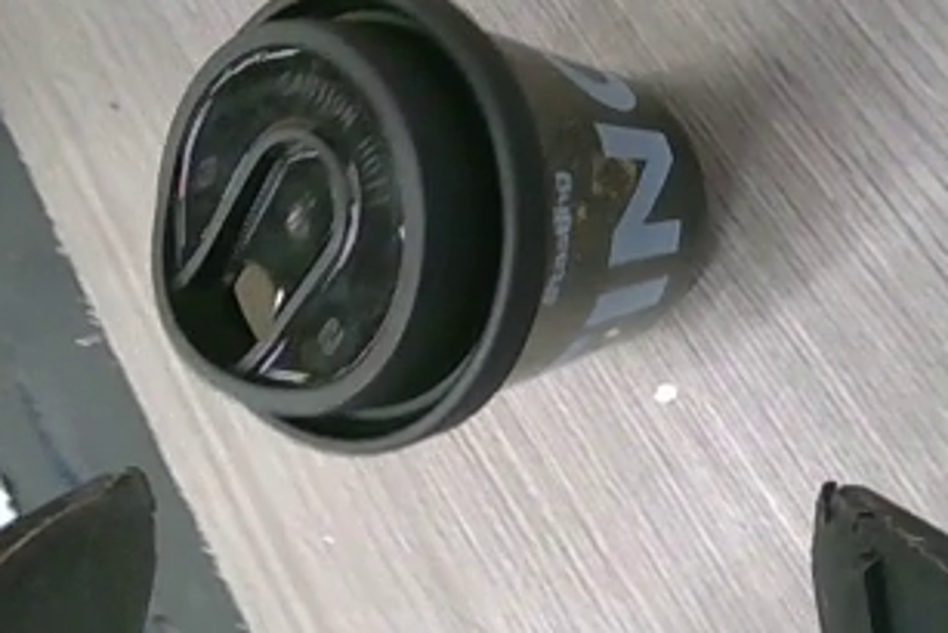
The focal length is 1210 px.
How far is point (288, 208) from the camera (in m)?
0.220
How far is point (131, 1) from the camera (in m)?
0.413
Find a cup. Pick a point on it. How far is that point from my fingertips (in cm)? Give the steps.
Where the fingertips would meet: pixel (473, 512), depth ≈ 14.9 cm
Cup: pixel (418, 211), depth ≈ 19.5 cm
Ahead = object depth - fingertip depth = 19.5 - 14.9 = 4.6 cm
Right of the fingertips ≈ -1.0 cm
Down from the fingertips ≈ -4.3 cm
Straight-line distance = √(ahead² + right² + down²) = √(4.6² + (-1.0)² + (-4.3)²) = 6.4 cm
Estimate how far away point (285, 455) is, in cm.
38.8
